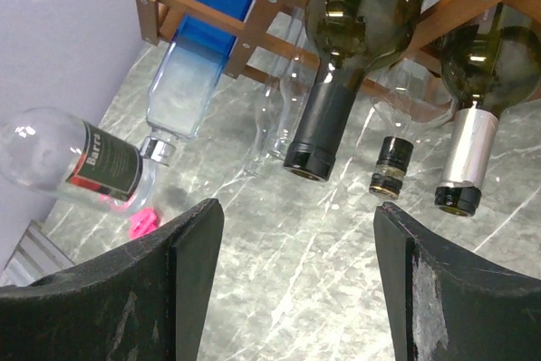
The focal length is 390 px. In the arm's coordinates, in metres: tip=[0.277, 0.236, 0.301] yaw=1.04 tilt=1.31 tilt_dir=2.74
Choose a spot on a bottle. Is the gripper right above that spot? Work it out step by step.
Bottle: pixel (497, 51)
Going straight down, the gripper lands at: (431, 285)
Offset right in the picture ≈ 0.087 m
Offset up in the picture ≈ 0.130 m
Picture right, in the arm's axes = (cos(yaw), sin(yaw)) = (cos(1.04), sin(1.04)) = (0.506, 0.862)
Picture up, in the arm's axes = (-sin(yaw), cos(yaw)) = (-0.862, 0.506)
Move = offset right × picture right + offset up × picture up = 0.087 × (0.506, 0.862) + 0.130 × (-0.862, 0.506) = (-0.068, 0.141) m
Goal = tip + move = (0.277, 0.236) + (-0.068, 0.141) = (0.209, 0.377) m
Distance to move = √((-0.068)² + 0.141²) = 0.157 m
Lined up (within 0.02 m)? 0.157 ≥ 0.02, so no
